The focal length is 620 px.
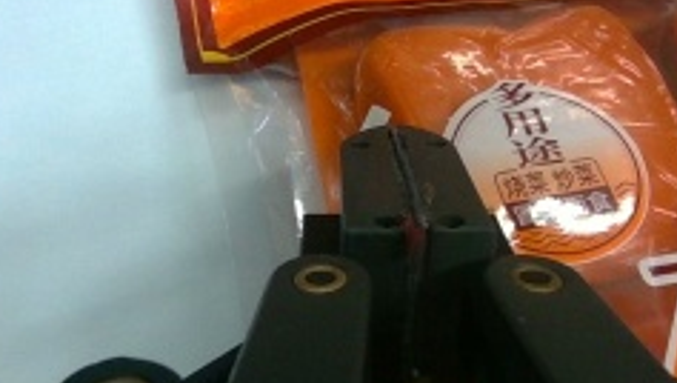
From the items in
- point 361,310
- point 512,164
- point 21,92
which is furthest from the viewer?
point 21,92

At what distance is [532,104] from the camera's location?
115mm

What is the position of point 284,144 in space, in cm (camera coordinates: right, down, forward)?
(-1.0, -0.9, 11.4)

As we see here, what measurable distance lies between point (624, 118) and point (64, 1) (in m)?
0.12

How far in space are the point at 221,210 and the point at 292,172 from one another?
1.9 centimetres

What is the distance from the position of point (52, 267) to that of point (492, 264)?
3.15 inches

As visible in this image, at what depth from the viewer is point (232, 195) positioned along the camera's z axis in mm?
115

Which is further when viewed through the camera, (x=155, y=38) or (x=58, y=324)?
(x=155, y=38)

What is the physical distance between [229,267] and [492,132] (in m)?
0.05

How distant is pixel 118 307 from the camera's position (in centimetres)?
11.2

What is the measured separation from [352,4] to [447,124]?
3.2 cm

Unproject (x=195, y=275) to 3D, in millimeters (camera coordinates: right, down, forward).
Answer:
(-27, 16, 117)

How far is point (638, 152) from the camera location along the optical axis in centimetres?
11.2

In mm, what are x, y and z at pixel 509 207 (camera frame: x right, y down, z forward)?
(28, 3, 103)

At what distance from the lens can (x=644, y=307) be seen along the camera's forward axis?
99mm

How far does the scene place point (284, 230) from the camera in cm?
10.5

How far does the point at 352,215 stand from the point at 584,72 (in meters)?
0.07

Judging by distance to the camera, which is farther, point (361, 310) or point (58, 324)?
point (58, 324)

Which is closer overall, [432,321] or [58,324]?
[432,321]

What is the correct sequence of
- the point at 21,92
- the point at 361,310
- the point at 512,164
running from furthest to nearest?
the point at 21,92, the point at 512,164, the point at 361,310

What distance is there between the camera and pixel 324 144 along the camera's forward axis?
0.371 feet

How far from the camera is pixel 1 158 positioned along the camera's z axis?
4.73 inches

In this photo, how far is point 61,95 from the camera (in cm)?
12.9
